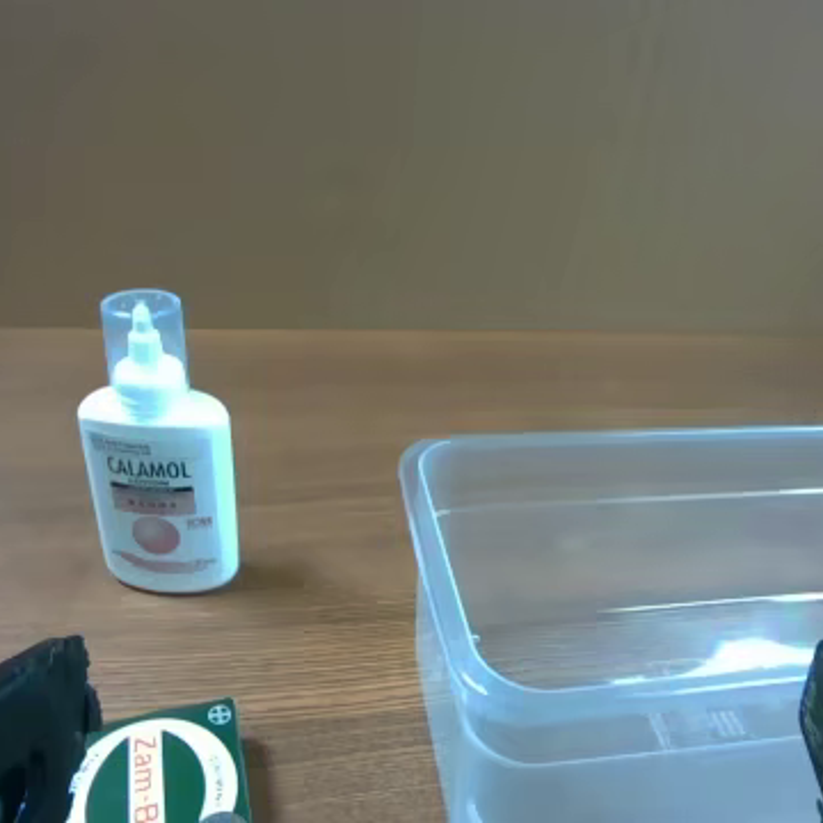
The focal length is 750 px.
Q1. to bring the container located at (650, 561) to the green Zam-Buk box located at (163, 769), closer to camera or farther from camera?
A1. Closer.

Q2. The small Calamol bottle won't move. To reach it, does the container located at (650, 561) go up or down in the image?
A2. Up.

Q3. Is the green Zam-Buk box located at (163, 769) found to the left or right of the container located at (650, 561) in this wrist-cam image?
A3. Left.

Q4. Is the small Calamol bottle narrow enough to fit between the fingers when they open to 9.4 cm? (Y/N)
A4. Y.

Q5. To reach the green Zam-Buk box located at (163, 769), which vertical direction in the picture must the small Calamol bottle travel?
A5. Down.

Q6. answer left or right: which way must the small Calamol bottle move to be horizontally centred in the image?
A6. Right.

